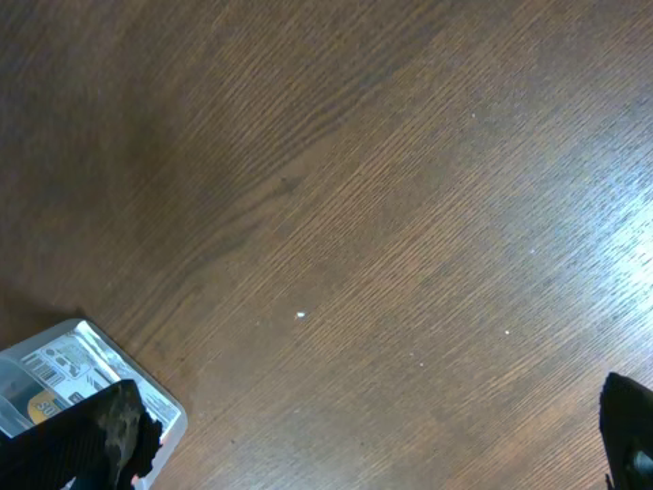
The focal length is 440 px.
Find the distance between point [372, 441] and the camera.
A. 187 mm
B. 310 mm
B.
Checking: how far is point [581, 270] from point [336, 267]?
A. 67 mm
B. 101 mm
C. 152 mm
C.
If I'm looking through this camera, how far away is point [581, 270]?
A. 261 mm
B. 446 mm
A.
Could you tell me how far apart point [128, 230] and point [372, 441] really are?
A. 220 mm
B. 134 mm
A.
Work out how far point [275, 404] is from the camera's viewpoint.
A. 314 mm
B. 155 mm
A.
